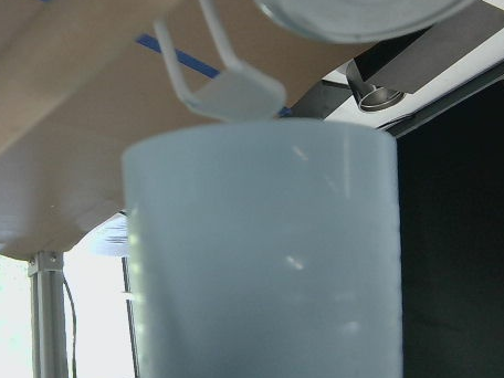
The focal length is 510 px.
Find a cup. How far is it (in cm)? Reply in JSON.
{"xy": [265, 272], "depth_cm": 9.6}
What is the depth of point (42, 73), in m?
0.083
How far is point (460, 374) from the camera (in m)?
0.405
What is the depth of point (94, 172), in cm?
49.3
